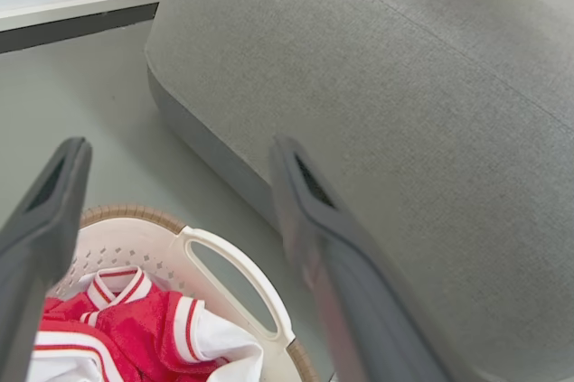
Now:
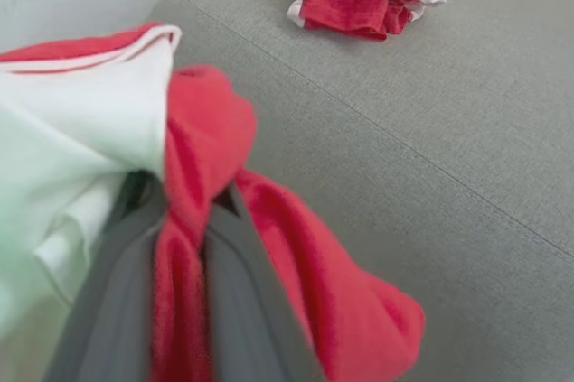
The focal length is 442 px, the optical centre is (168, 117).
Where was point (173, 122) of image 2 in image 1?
moved
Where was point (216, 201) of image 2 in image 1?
on the gripper
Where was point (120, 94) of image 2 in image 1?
moved
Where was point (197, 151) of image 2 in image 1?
moved
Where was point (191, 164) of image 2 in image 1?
moved
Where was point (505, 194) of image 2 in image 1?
out of view
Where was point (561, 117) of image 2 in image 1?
out of view
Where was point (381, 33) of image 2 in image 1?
out of view
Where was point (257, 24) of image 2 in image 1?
out of view
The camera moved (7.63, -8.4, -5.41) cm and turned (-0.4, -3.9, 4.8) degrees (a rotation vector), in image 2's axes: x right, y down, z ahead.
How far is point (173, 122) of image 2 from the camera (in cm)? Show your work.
Same point in image 1: it moved, so can't triangulate
Estimated depth ≈ 9.0 cm
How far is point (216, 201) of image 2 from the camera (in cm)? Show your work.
Same point in image 1: it moves with the camera, so can't triangulate
Estimated depth ≈ 8.8 cm
